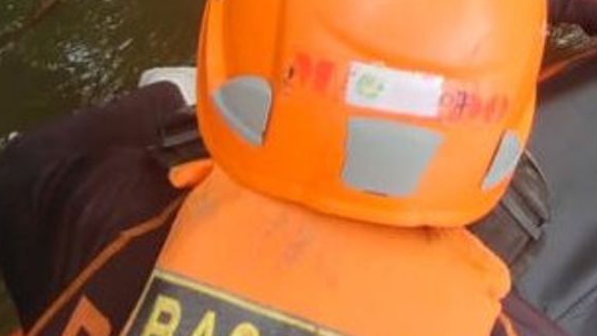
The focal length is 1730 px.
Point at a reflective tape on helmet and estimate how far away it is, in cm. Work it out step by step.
Position in the image: (388, 155)
Endpoints: (345, 159), (435, 152)
Size in pixels = sqrt((435 - 345)^2 + (159 - 152)^2) = 90 px
Actual size ≈ 5.9 cm
Distance from the camera = focal length * actual size / size in pixels = 1730 * 5.9 / 90 = 113.4 cm
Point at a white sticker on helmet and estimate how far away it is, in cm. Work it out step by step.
Position in the image: (394, 90)
Endpoints: (347, 82), (439, 97)
Size in pixels = sqrt((439 - 347)^2 + (97 - 82)^2) = 93 px
Actual size ≈ 6.0 cm
Distance from the camera = focal length * actual size / size in pixels = 1730 * 6.0 / 93 = 111.6 cm
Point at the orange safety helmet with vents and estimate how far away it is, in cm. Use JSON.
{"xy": [377, 35], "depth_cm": 111.3}
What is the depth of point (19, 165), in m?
1.363
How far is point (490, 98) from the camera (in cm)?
114.4
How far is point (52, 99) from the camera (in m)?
1.910
